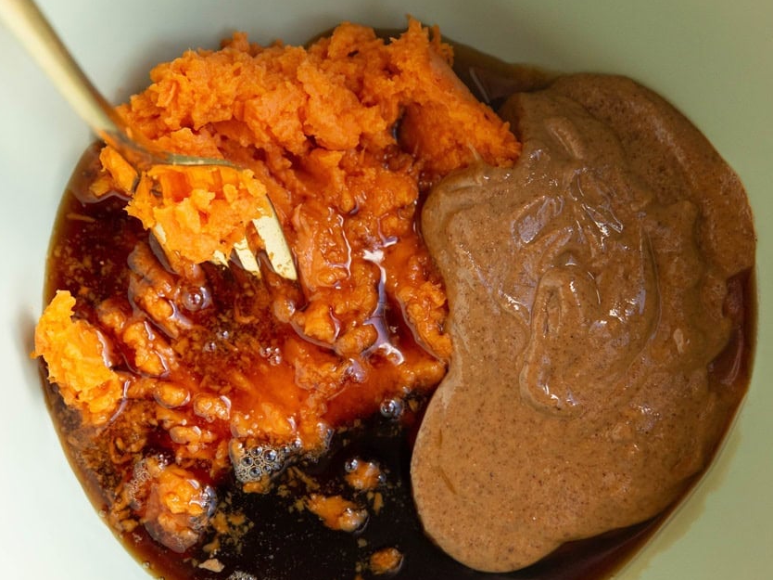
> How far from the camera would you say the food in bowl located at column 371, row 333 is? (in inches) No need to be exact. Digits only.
10
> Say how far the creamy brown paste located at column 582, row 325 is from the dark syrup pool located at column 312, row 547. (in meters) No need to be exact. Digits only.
0.07
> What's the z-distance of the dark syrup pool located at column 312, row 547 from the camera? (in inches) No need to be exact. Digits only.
9
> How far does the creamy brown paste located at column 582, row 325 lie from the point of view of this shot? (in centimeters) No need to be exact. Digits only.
23
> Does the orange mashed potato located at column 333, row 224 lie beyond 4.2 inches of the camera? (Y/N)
Y.
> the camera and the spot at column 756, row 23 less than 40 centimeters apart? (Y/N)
Y.
